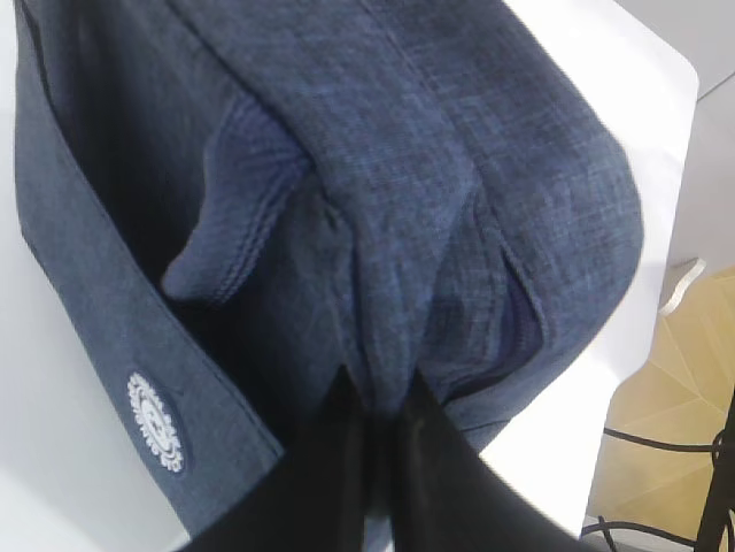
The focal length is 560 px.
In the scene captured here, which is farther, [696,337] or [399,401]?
[696,337]

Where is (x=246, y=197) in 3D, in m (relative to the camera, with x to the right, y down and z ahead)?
(-0.022, -0.011, 0.105)

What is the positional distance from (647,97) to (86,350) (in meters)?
0.569

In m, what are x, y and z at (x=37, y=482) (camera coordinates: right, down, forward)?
(-0.133, 0.090, 0.229)

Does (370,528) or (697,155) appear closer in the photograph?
(370,528)

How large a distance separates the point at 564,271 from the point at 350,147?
0.045m

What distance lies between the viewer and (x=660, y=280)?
0.468m

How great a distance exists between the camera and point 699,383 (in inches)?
61.30

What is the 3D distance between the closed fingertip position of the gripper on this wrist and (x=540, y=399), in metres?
0.271

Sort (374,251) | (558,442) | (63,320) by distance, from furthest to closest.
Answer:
(558,442) → (63,320) → (374,251)

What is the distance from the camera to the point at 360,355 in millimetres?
97

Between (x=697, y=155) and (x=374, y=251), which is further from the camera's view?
(x=697, y=155)

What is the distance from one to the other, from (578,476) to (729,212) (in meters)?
0.971

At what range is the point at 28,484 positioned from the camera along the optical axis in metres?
0.227

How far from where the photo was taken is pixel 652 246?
1.587ft

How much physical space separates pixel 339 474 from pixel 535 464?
29.6cm

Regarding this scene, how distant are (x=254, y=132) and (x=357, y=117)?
0.71 inches

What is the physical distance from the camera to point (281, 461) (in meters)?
0.082

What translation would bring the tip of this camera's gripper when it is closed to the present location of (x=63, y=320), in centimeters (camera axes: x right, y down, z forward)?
(-13.9, -0.3, 13.6)

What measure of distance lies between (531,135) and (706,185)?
1112 mm

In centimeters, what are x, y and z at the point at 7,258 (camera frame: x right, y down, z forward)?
(-16.3, 0.0, 25.7)

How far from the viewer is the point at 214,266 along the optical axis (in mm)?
122

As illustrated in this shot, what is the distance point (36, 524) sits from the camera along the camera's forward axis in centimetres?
22.3

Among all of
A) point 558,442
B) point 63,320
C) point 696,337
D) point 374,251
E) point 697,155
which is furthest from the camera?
point 696,337

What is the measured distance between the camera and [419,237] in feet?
0.308

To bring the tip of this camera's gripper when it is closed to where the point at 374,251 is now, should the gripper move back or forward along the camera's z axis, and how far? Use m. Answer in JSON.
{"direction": "back", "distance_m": 0.029}

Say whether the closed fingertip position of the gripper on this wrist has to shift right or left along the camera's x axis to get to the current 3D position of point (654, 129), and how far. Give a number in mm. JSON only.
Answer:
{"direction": "right", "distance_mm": 281}
